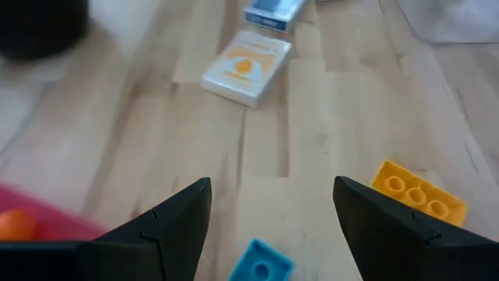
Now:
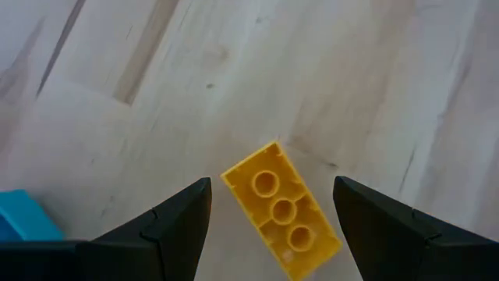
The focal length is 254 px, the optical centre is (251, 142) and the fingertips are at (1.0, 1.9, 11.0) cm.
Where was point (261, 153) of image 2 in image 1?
[382, 168]
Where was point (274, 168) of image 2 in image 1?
[394, 174]
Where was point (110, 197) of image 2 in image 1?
[303, 235]
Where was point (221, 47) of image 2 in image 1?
[321, 132]
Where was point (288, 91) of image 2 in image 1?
[370, 138]
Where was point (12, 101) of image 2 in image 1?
[225, 194]
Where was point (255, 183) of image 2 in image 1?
[389, 185]
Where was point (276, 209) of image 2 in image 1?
[411, 196]
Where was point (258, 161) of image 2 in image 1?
[383, 172]
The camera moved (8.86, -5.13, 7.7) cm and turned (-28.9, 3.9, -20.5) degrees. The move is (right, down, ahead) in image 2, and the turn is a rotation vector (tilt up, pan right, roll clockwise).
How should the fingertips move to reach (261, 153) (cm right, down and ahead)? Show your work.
Match in image 1: (382, 168)
Lens distortion: small
With the camera's turn undone = (382, 168) rotated by (28.9, -3.9, 20.5) degrees = (370, 82)
Disparity in x = 370 − 261 = 109 px
Pixels from centre = 370 − 251 = 119 px
Depth = (focal length × move right − pixels from centre × move ahead) ÷ disparity = (254 × 8.86 − 119 × 7.7) ÷ 109 = (2250.44 − 916.3) ÷ 109 = 1334.14 ÷ 109 = 12.2 cm
Right of the camera = (x − centre x) × depth ÷ focal length = (261 − 251) × 12.2 ÷ 254 = 0.5 cm
Down from the camera = (y − centre y) × depth ÷ focal length = (153 − 142) × 12.2 ÷ 254 = 0.5 cm
Offset = (right, down, depth) − fingertips = (0.5, 0.5, 12.2) − (1.0, 1.9, 11.0) = (-0.5, -1.4, 1.2) cm
Between the fingers? no
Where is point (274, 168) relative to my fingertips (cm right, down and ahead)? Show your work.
Match in image 1: (394, 174)
Lens distortion: small
With the camera's turn undone = (394, 174) rotated by (28.9, -3.9, 20.5) degrees = (377, 92)
Disparity in x = 377 − 274 = 103 px
Pixels from centre = 377 − 251 = 126 px
Depth = (focal length × move right − pixels from centre × move ahead) ÷ disparity = (254 × 8.86 − 126 × 7.7) ÷ 103 = (2250.44 − 970.2) ÷ 103 = 1280.24 ÷ 103 = 12.4 cm
Right of the camera = (x − centre x) × depth ÷ focal length = (274 − 251) × 12.4 ÷ 254 = 1.1 cm
Down from the camera = (y − centre y) × depth ÷ focal length = (168 − 142) × 12.4 ÷ 254 = 1.3 cm
Offset = (right, down, depth) − fingertips = (1.1, 1.3, 12.4) − (1.0, 1.9, 11.0) = (0.1, -0.6, 1.4) cm
Between the fingers? no
